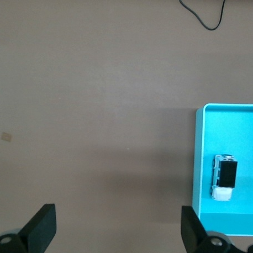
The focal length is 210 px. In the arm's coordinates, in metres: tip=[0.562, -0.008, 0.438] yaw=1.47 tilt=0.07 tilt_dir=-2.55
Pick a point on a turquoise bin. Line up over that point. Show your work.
Turquoise bin: pixel (198, 160)
Spot straight below the gripper: (136, 144)
Gap right in the image ≈ 0.159 m
Gap up in the image ≈ -0.035 m
Image right, in the arm's axes = (cos(yaw), sin(yaw)) = (cos(1.47), sin(1.47)) = (0.101, 0.995)
Image up, in the arm's axes = (-sin(yaw), cos(yaw)) = (-0.995, 0.101)
Move = gap right * image right + gap up * image up = 0.159 * (0.101, 0.995) + (-0.035) * (-0.995, 0.101) = (0.051, 0.155) m
New position = tip + move = (0.562, -0.008) + (0.051, 0.155) = (0.613, 0.147) m
Length of the move = sqrt(0.051^2 + 0.155^2) = 0.163 m
Lined up before the move (within 0.02 m)? 0.163 >= 0.02, so no
